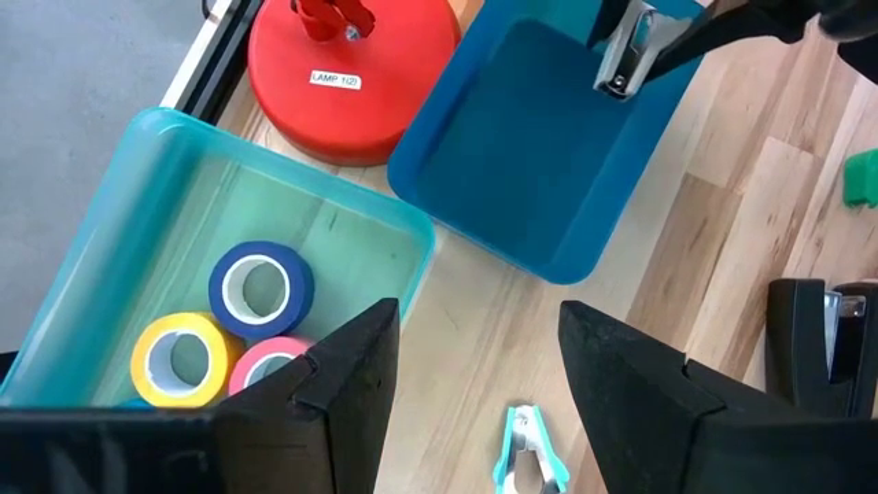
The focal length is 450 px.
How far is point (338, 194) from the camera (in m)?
0.296
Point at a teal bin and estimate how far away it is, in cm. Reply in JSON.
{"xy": [199, 192], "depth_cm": 30.9}
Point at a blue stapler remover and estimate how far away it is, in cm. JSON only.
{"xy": [526, 437], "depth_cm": 28.6}
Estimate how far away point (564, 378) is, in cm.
29.9
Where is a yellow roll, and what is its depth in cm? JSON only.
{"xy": [159, 384], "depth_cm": 27.5}
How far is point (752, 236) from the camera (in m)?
0.309
